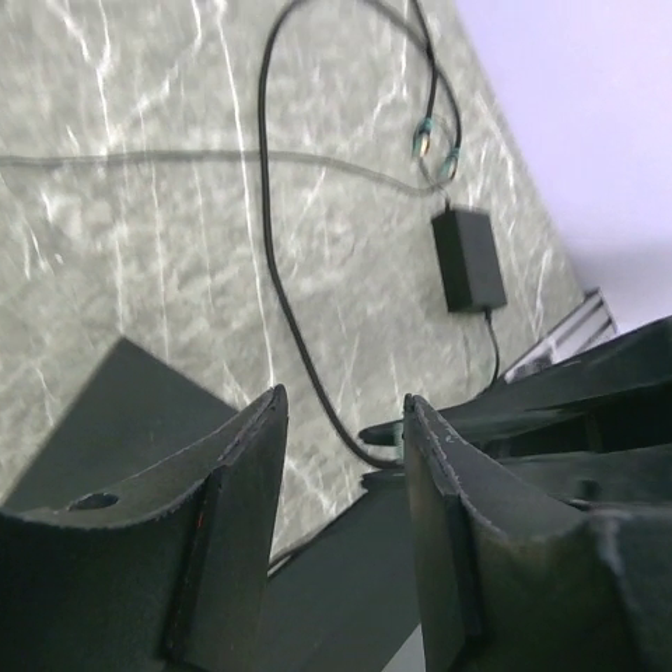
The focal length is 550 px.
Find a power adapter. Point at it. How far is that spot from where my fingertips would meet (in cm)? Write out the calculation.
Where the fingertips would meet: at (344, 404), depth ≈ 14.9 cm
Power adapter: at (462, 231), depth ≈ 55.0 cm
Ahead = object depth − fingertip depth = 55.0 − 14.9 = 40.1 cm
Right of the fingertips ≈ 10.3 cm
Down from the fingertips ≈ -12.6 cm
Distance = √(ahead² + right² + down²) = √(40.1² + 10.3² + (-12.6)²) = 43.3 cm
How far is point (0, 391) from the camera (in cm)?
31.0
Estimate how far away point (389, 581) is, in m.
0.443
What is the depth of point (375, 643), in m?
0.422
